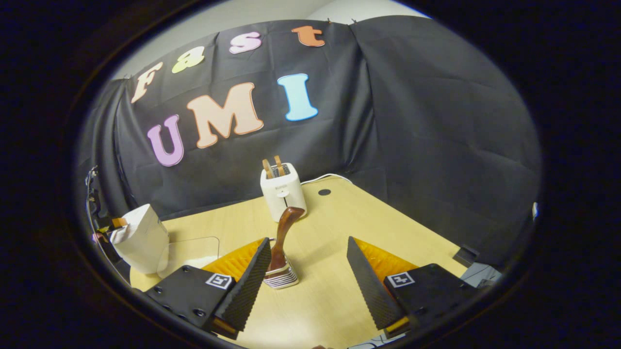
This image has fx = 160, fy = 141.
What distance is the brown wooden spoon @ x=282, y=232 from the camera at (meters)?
0.242
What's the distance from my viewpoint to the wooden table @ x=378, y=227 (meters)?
0.407
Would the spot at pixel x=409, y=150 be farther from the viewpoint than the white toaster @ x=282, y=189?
Yes
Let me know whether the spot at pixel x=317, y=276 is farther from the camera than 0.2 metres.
Yes
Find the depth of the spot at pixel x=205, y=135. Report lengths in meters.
0.641
